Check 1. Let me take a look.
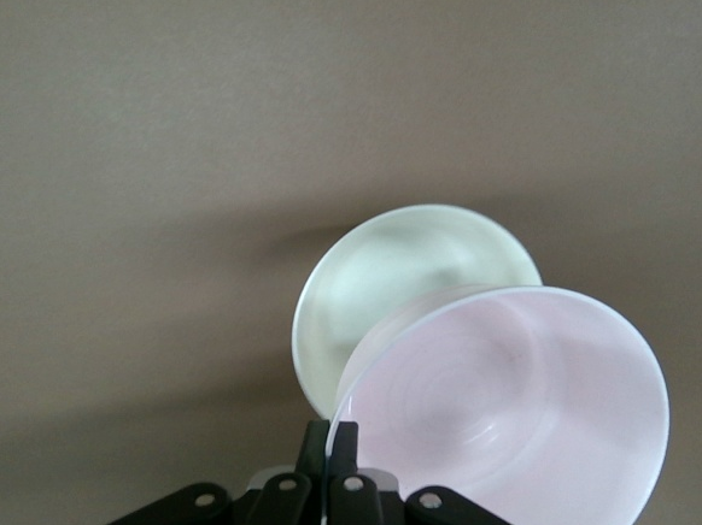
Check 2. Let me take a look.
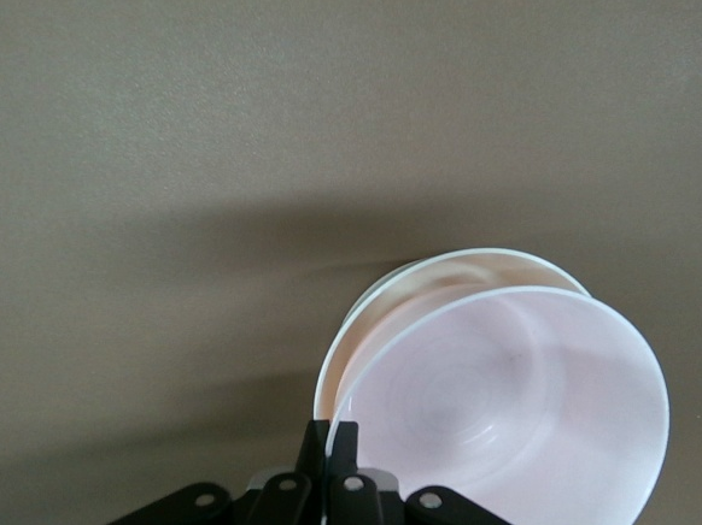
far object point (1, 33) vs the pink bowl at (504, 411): The pink bowl at (504, 411)
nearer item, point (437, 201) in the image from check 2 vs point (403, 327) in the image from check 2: Point (403, 327) in the image from check 2
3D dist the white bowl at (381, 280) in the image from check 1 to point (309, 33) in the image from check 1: 0.12 m
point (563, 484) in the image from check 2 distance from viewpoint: 0.18 m
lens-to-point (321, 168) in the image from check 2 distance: 0.19 m
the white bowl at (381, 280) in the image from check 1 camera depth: 0.24 m
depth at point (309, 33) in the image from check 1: 0.22 m
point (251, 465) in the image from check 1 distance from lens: 0.27 m
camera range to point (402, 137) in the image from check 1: 0.24 m
